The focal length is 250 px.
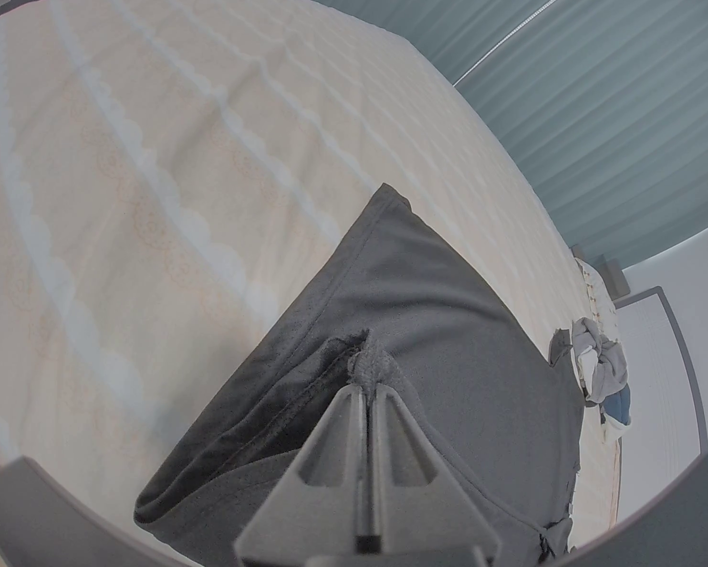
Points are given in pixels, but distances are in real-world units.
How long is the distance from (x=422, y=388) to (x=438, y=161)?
0.336 meters

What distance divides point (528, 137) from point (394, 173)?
1.428 metres

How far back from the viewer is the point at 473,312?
0.782ft

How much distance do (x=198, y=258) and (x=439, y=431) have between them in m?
0.190

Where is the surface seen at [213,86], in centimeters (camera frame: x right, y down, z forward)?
(-12.1, -16.2, 15.4)

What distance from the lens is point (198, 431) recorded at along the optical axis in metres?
0.091

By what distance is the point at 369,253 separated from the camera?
0.190 metres

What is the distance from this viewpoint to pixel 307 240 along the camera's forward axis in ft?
0.542

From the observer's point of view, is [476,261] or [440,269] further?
[476,261]

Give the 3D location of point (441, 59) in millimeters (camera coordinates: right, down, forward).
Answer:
(477, -1242, 1005)

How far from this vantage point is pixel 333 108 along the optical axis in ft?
0.782

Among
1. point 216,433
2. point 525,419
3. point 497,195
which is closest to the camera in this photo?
point 216,433

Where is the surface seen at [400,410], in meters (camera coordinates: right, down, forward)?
(0.014, 0.040, 0.073)

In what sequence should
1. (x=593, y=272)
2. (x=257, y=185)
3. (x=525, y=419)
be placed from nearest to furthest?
(x=257, y=185) → (x=525, y=419) → (x=593, y=272)

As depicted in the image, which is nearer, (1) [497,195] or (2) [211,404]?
(2) [211,404]

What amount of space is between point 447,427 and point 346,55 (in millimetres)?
540

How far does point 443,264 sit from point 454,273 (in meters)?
0.015

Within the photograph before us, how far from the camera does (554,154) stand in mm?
1050

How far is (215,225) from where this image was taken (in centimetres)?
13.1

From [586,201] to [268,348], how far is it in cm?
186.5

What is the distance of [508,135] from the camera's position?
1.120 meters

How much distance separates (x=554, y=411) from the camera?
0.889ft
